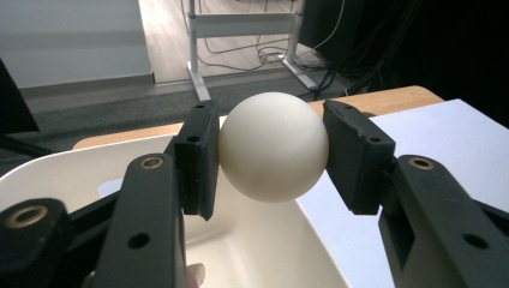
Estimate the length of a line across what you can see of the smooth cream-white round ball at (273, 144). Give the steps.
Physical span ≈ 4.5 cm
Endpoints: (273, 93), (273, 202)
Apparent span = 202 - 93 = 109 px
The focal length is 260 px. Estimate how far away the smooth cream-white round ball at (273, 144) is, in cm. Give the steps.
Distance from the camera = focal length * physical span / apparent span = 260 * 4.5 / 109 = 10.7 cm
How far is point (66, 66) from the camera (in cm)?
153.1
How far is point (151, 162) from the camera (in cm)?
7.9
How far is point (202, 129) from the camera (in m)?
0.091
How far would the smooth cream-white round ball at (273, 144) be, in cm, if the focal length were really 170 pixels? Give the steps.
Distance from the camera = focal length * physical span / apparent span = 170 * 4.5 / 109 = 7.0 cm
